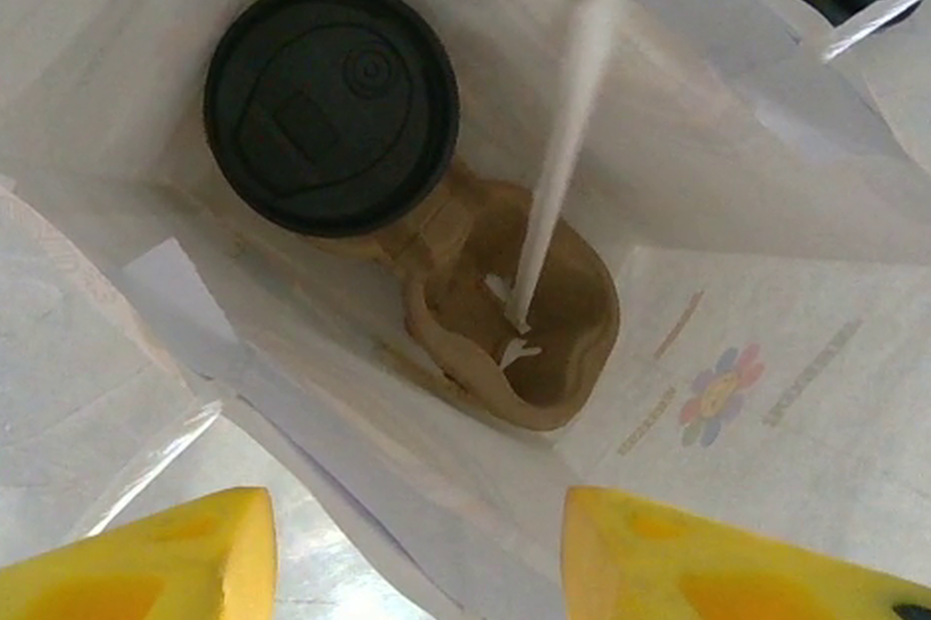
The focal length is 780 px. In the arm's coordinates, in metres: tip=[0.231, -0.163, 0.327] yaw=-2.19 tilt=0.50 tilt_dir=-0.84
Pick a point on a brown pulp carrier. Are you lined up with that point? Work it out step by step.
Brown pulp carrier: pixel (513, 320)
Where the gripper would land: (349, 336)
Offset right in the image ≈ 0.085 m
Offset up in the image ≈ -0.001 m
Image right, in the arm's axes = (cos(yaw), sin(yaw)) = (cos(-2.19), sin(-2.19)) = (-0.580, -0.814)
Image up, in the arm's axes = (-sin(yaw), cos(yaw)) = (0.814, -0.580)
Move = offset right · image right + offset up · image up = 0.085 · (-0.580, -0.814) + (-0.001) · (0.814, -0.580) = (-0.050, -0.069) m
Target = tip + move = (0.231, -0.163) + (-0.050, -0.069) = (0.181, -0.232) m
Length of the move = √((-0.050)² + (-0.069)²) = 0.085 m
Lined up (within 0.02 m)? 0.085 ≥ 0.02, so no
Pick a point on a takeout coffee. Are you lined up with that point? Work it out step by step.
Takeout coffee: pixel (330, 106)
Where the gripper would land: (349, 336)
Offset right in the image ≈ -0.008 m
Offset up in the image ≈ 0.082 m
Image right, in the arm's axes = (cos(yaw), sin(yaw)) = (cos(-2.19), sin(-2.19)) = (-0.580, -0.814)
Image up, in the arm's axes = (-sin(yaw), cos(yaw)) = (0.814, -0.580)
Move = offset right · image right + offset up · image up = -0.008 · (-0.580, -0.814) + 0.082 · (0.814, -0.580) = (0.071, -0.041) m
Target = tip + move = (0.231, -0.163) + (0.071, -0.041) = (0.302, -0.204) m
Length of the move = √(0.071² + (-0.041)²) = 0.082 m
Lined up (within 0.02 m)? 0.082 ≥ 0.02, so no
